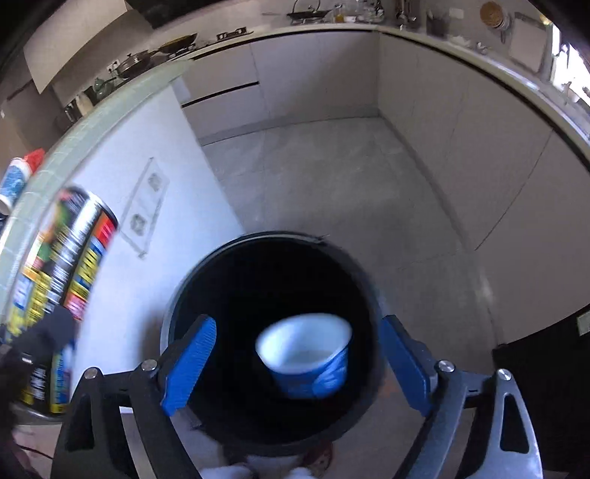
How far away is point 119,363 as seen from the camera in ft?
0.727

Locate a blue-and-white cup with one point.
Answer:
(307, 358)

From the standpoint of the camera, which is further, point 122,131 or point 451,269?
point 451,269

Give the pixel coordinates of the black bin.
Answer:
(272,439)

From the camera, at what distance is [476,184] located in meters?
0.697

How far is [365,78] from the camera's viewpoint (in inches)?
50.90

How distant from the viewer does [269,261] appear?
27.3 cm

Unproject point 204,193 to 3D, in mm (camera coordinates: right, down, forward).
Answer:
(-271, -140, 648)

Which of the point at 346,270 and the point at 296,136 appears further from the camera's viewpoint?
the point at 296,136

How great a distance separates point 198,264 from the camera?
0.250m

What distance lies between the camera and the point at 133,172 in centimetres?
33.5

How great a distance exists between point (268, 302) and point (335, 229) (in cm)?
74.8

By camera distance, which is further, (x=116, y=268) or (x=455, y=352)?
(x=455, y=352)

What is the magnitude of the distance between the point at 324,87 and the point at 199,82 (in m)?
0.874

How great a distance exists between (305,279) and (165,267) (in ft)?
0.977

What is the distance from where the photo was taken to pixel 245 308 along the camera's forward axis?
12.92 inches

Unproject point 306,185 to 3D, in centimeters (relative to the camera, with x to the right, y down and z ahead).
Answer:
(6.1, -29.7, 123.3)

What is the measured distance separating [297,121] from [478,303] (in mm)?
1661

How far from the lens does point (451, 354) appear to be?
2.146 ft

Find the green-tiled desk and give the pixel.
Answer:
(107, 105)
